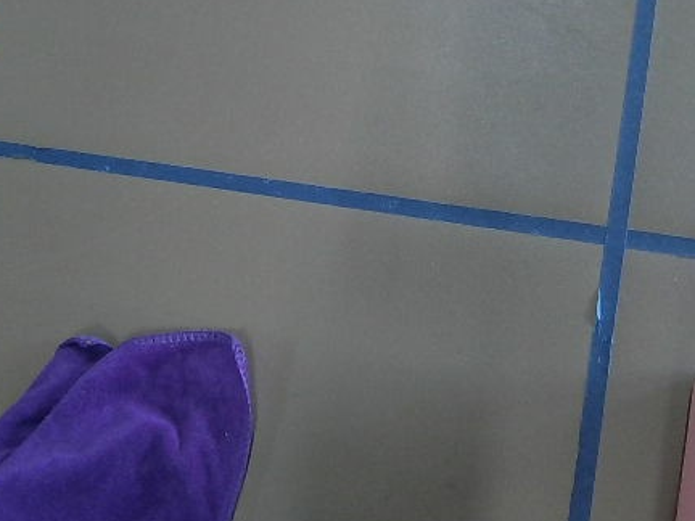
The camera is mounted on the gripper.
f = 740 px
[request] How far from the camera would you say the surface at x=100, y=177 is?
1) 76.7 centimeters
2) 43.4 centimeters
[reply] 2)
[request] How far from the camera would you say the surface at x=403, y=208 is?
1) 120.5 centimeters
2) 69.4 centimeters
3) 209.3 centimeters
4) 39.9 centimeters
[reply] 4)
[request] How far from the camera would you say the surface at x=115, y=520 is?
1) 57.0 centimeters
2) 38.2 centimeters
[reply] 2)
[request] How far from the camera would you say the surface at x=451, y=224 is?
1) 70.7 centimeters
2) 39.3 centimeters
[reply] 2)
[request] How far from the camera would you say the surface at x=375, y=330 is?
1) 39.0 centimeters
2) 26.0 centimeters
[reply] 1)
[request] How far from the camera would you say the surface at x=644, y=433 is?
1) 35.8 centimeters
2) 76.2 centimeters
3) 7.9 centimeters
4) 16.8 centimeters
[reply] 1)
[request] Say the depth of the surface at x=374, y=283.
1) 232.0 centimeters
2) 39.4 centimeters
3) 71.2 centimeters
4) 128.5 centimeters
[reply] 2)
